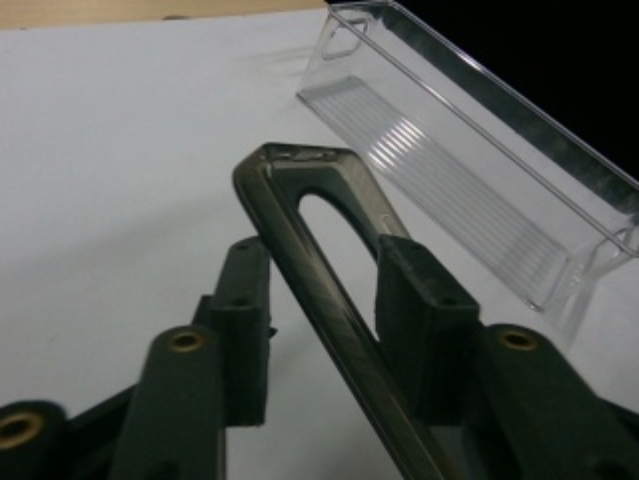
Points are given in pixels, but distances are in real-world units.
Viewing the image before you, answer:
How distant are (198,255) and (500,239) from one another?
0.22 meters

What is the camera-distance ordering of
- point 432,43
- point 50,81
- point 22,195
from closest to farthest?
point 22,195, point 50,81, point 432,43

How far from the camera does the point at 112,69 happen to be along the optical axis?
0.933 feet

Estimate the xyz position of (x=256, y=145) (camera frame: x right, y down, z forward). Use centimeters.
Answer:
(-4.4, -6.6, 29.7)

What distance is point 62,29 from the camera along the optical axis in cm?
29.0

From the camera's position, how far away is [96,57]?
285 mm

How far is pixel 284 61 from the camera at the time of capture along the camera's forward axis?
15.22 inches

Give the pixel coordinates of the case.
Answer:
(322, 261)

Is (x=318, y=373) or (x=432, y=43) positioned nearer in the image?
(x=318, y=373)

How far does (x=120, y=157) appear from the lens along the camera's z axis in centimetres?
24.1

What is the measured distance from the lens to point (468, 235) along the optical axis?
32.1 centimetres

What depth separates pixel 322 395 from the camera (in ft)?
0.67

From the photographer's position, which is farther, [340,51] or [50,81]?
[340,51]

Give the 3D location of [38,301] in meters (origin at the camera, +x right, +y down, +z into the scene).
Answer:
(-0.118, 0.026, 0.174)

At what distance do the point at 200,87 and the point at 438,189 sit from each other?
0.19 meters

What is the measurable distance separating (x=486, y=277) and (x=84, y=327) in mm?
253

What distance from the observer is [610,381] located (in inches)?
11.58

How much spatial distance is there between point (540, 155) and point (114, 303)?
1.018 feet
